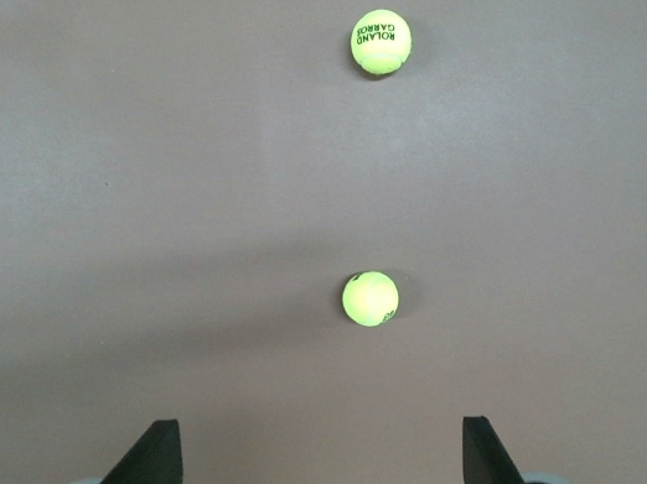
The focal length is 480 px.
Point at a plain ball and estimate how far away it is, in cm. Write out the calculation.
Pixel: (371, 297)
Endpoints: (341, 299), (399, 299)
Size in the image = 399 - 341 = 58 px
Real size ≈ 7.3 cm
Distance from the camera = focal length · real size / size in the image = 480 · 7.3 / 58 = 60.4 cm
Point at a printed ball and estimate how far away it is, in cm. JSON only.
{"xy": [379, 41], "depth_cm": 52.7}
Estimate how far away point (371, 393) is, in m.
0.653
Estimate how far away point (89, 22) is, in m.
0.560
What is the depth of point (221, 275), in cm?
62.0
